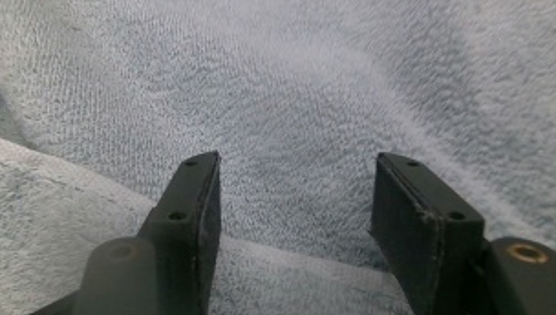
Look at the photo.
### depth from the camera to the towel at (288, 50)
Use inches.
Somewhere near 6.7 in.

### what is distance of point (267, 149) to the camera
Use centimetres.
Roughly 14.4 cm.

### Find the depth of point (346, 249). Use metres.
The camera is 0.114 m from point (346, 249).

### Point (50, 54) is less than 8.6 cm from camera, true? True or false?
False

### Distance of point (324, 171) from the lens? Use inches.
It's about 5.1 in away.

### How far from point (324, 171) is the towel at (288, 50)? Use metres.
That's roughly 0.066 m.

